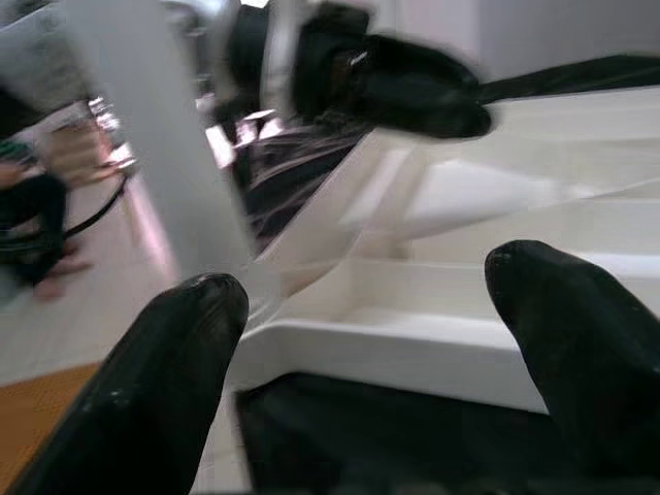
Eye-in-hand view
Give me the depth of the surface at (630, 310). Approximately 65 mm
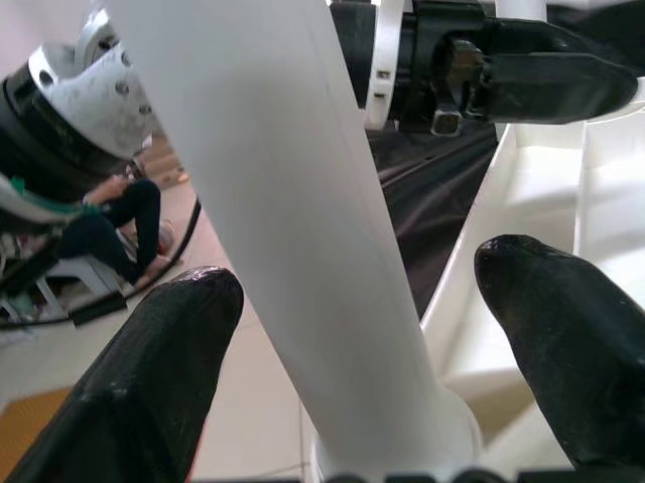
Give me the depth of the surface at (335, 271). Approximately 89 mm
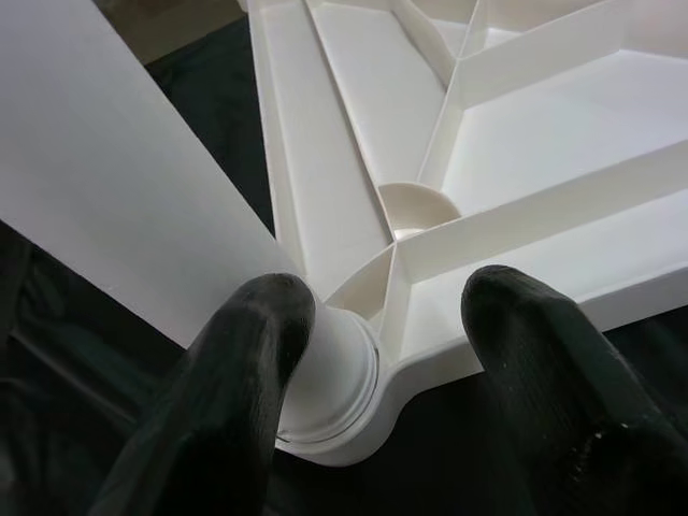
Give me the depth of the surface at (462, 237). Approximately 144 mm
